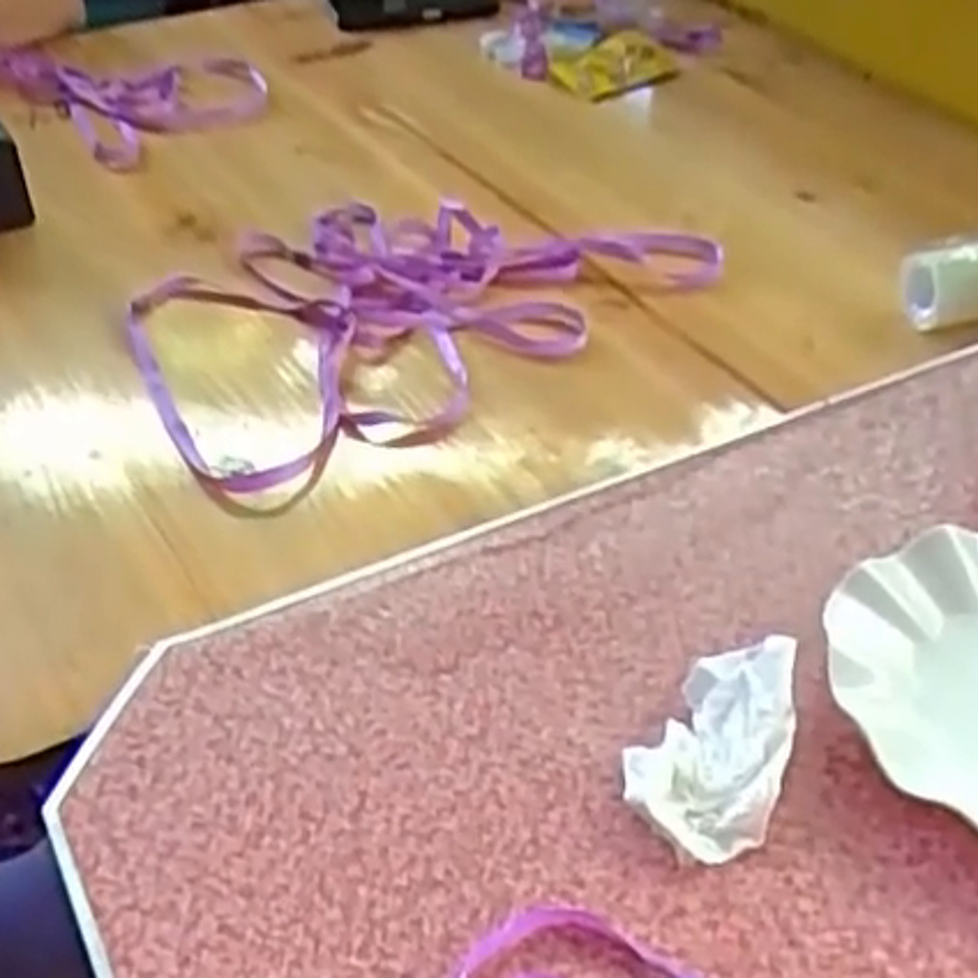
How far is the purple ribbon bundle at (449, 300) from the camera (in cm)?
89.7
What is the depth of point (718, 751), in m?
0.51
